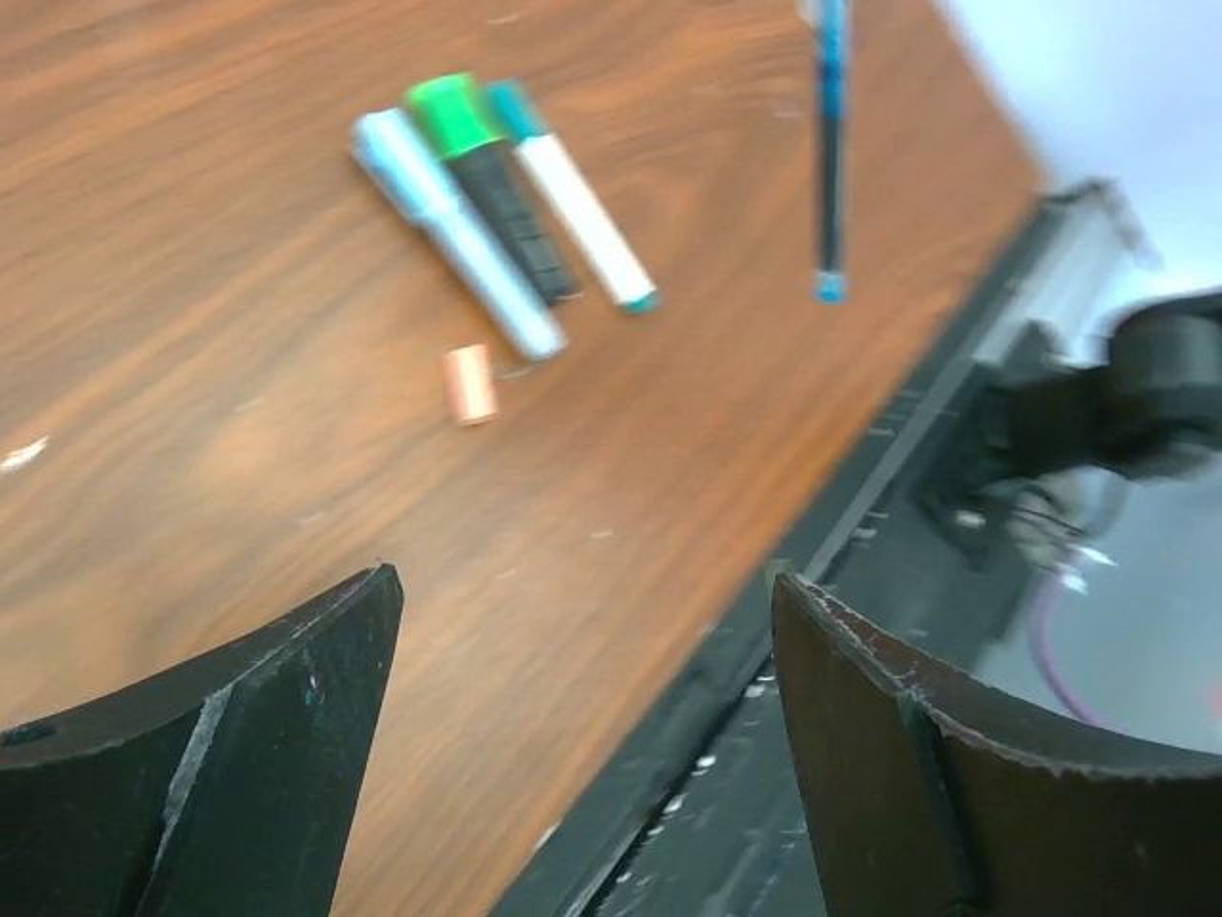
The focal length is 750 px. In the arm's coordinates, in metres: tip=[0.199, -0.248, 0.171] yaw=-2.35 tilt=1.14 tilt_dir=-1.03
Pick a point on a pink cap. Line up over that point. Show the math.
Pink cap: at (468, 383)
Spot straight below the gripper: (402, 616)
Offset right in the image ≈ 0.018 m
Offset up in the image ≈ 0.094 m
Image right, in the arm's axes = (cos(yaw), sin(yaw)) = (cos(-2.35), sin(-2.35)) = (-0.703, -0.711)
Image up, in the arm's axes = (-sin(yaw), cos(yaw)) = (0.711, -0.703)
Move = offset right · image right + offset up · image up = 0.018 · (-0.703, -0.711) + 0.094 · (0.711, -0.703) = (0.054, -0.079) m
New position = tip + move = (0.199, -0.248) + (0.054, -0.079) = (0.253, -0.327) m
Distance to move = √(0.054² + (-0.079)²) = 0.096 m
Lined up before moving (within 0.02 m)? 0.096 ≥ 0.02, so no
